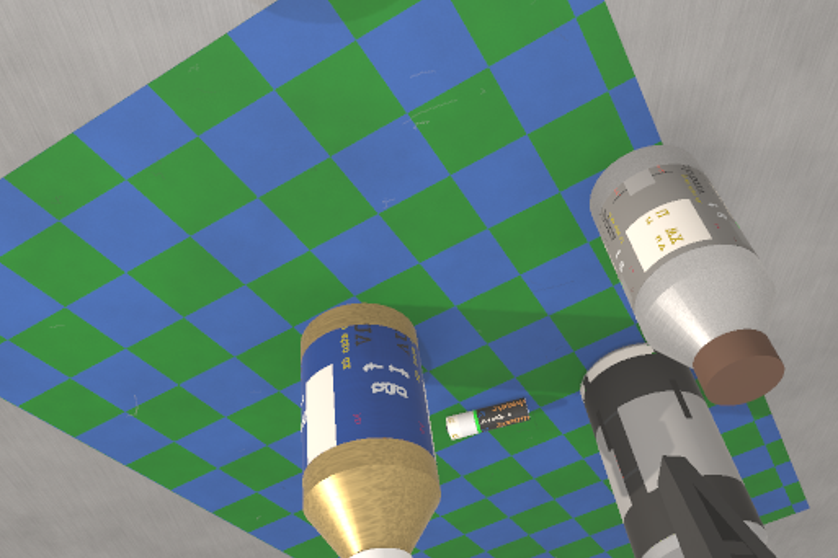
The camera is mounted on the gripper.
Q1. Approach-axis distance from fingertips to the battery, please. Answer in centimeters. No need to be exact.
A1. 31

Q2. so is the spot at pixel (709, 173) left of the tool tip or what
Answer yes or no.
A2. no

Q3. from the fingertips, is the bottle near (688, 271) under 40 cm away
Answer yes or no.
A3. yes

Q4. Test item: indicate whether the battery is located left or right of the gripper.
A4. right

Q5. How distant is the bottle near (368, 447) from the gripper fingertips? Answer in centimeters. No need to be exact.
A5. 23

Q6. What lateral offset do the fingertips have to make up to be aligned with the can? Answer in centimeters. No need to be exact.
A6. right by 12

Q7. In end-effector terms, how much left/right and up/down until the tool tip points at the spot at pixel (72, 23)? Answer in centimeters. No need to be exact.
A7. left by 12; up by 4

